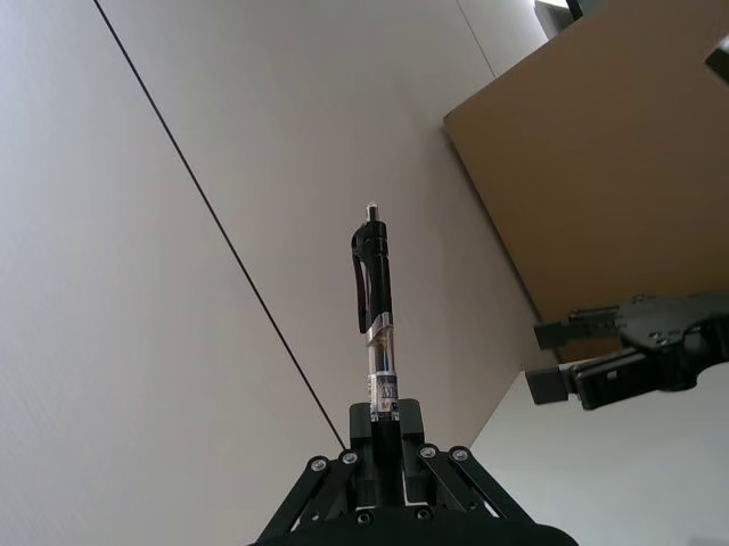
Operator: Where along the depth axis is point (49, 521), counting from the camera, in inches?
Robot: It's 13.3 inches away.
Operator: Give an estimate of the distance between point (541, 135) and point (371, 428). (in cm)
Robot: They're about 75.3 centimeters apart.
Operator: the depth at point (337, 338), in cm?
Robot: It's about 58.2 centimeters away.
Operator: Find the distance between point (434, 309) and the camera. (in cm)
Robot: It's roughly 72.9 centimeters from the lens.
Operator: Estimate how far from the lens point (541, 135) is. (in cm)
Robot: Roughly 78.4 centimeters from the viewpoint.
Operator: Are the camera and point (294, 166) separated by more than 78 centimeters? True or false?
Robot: False.
